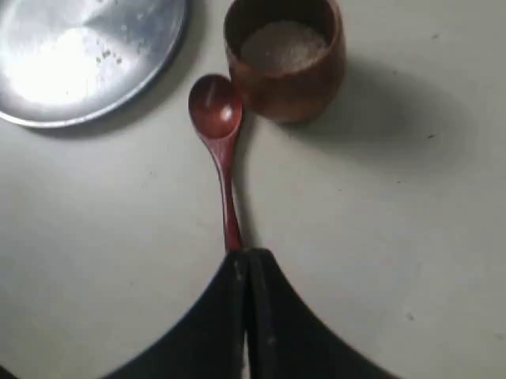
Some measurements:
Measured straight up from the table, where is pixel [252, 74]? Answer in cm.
7.3cm
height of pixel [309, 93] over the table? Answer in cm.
5.3cm
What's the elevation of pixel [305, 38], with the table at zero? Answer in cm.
3.9cm
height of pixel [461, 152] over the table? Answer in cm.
0.0cm
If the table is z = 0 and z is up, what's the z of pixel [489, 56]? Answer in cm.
0.0cm
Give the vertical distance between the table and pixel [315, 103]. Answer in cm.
4.1cm
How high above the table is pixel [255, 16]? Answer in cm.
5.0cm
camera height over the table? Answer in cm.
26.2cm
